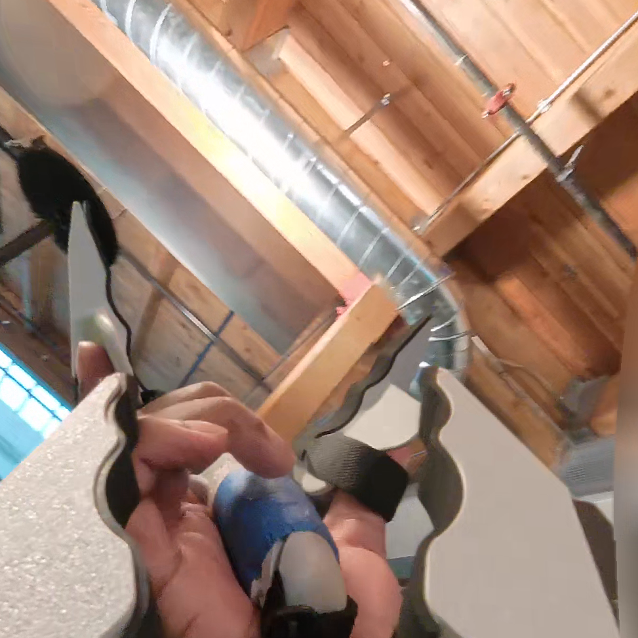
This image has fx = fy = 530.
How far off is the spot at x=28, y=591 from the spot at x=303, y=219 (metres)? Approx. 2.65 m.
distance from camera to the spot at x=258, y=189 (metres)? Approx. 2.70 m.
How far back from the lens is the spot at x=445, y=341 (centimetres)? Approx. 225 cm.
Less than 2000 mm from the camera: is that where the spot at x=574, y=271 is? No.
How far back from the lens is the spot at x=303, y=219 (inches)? Approx. 105 in.
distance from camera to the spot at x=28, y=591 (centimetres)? Approx. 7 cm.
